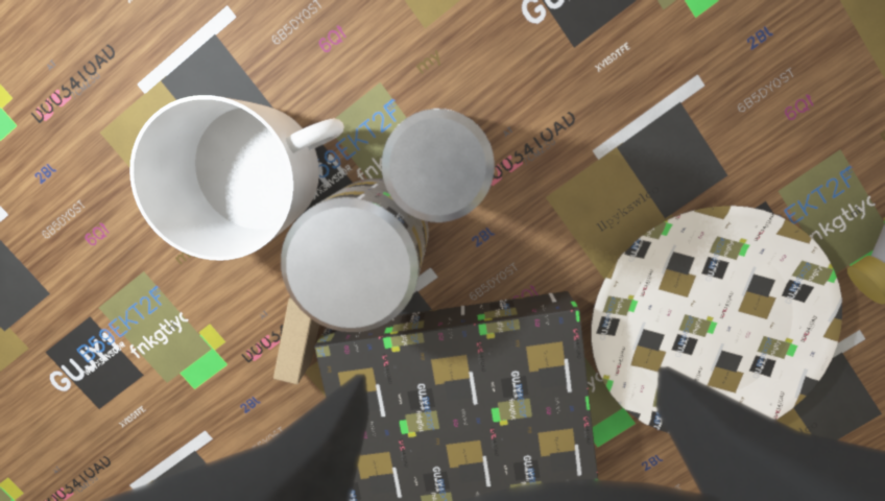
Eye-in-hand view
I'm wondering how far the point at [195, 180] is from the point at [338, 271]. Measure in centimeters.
16.4 cm

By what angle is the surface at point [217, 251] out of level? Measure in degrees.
89 deg

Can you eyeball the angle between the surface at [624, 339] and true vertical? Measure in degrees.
72 deg

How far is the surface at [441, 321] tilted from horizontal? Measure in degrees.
90 deg

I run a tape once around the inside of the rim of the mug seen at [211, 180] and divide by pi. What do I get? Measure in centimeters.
9.1 cm

